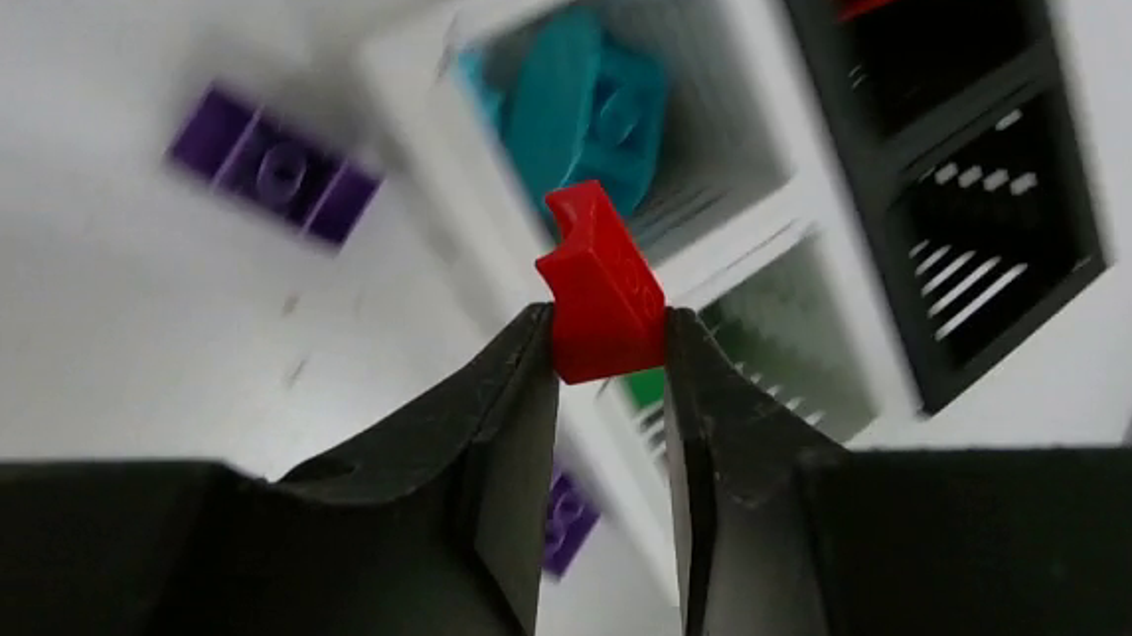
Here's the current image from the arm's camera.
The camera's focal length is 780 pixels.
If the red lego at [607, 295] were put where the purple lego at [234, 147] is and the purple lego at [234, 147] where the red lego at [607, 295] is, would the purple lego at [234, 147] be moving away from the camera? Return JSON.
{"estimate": "no"}
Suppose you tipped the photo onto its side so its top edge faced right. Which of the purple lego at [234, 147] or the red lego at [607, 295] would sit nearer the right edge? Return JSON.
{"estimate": "the purple lego"}
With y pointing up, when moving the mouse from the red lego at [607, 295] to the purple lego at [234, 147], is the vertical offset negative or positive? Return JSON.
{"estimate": "positive"}
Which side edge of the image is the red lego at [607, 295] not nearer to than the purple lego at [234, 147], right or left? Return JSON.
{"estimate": "left"}
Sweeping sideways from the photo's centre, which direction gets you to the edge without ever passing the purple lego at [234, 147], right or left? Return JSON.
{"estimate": "right"}
